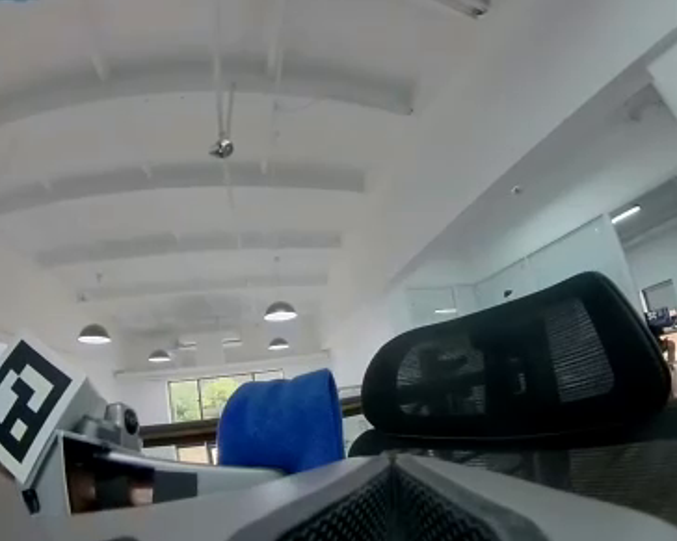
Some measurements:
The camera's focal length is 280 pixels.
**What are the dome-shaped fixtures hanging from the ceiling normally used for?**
They are lamps used to light up the room.

**Work out whether the chair at [575, 404] or the point at [527, 240] is the more distant one.**
point at [527, 240]

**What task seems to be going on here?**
Unclear; no object is being handled

**is the blue cloth at [281, 421] further away than 0.21m from cam
True or false?**
False.

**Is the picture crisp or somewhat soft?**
Somewhat soft

**Find the depth of the point at [501, 279]. (Unit: m)**
3.92

